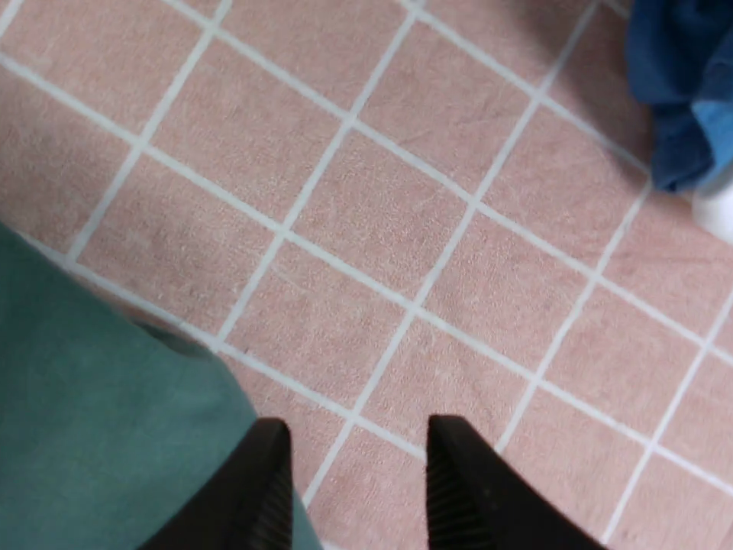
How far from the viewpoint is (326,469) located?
21.6cm

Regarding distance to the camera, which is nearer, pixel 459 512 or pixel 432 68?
pixel 459 512

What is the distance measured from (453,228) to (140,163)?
9.9 centimetres

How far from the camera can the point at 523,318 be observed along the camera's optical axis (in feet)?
0.757

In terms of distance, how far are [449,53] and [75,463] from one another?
168mm

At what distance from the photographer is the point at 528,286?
230mm

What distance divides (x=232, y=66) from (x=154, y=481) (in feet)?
0.415

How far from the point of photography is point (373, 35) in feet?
0.723

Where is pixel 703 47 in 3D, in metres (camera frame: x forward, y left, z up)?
(0.211, -0.099, 0.067)

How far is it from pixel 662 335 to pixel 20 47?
222 mm

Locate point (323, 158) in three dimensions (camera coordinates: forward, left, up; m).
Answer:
(0.218, 0.014, 0.037)

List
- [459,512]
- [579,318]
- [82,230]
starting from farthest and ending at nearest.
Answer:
[579,318], [82,230], [459,512]

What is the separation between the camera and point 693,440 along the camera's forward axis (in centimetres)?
24.2

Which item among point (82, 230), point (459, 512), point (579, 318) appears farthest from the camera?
point (579, 318)

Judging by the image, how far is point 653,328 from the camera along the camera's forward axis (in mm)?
238

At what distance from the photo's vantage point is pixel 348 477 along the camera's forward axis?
217 millimetres

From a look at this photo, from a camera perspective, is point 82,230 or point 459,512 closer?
point 459,512

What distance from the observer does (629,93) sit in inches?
9.35

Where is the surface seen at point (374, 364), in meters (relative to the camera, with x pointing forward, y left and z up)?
(0.222, -0.003, -0.029)

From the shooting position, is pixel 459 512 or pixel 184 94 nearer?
pixel 459 512

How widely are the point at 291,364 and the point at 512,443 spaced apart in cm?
7.9

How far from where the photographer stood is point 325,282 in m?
0.219

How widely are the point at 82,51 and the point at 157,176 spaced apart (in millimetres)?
42
